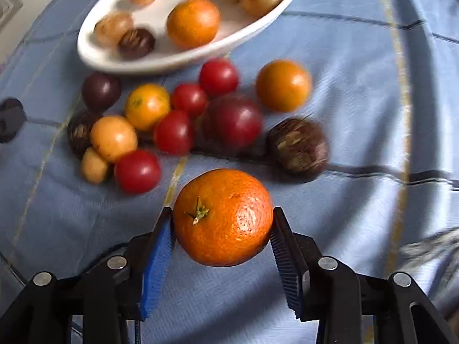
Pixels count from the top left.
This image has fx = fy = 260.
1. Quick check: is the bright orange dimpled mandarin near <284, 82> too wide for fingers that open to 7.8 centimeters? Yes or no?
no
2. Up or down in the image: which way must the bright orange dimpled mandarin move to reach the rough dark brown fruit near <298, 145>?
down
